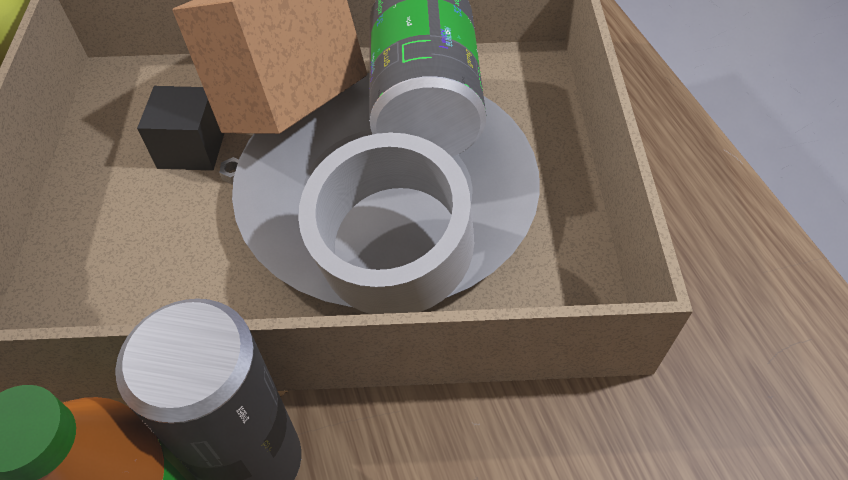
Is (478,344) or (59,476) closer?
(59,476)

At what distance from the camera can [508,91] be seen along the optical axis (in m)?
0.541

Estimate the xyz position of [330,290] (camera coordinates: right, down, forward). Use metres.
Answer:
(-0.056, 0.030, 0.420)

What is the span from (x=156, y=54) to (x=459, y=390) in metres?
0.373

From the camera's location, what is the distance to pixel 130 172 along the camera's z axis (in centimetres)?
49.7

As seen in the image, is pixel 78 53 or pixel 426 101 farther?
pixel 78 53

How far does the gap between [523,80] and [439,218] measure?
0.153m

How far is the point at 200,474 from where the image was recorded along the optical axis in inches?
12.46

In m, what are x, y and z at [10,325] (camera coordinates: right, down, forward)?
(-0.252, 0.052, 0.428)

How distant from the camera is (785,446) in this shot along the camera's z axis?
1.262 feet

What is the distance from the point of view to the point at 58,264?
0.453 metres

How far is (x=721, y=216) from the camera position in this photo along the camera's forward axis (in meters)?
0.475

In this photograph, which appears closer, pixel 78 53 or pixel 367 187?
pixel 367 187

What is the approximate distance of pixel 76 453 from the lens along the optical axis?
0.812 ft

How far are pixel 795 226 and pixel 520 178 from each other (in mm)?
187

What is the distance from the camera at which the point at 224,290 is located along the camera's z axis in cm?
44.1

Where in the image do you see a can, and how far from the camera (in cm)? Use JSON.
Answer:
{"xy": [426, 72], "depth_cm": 41.8}

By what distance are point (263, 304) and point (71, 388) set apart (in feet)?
0.376
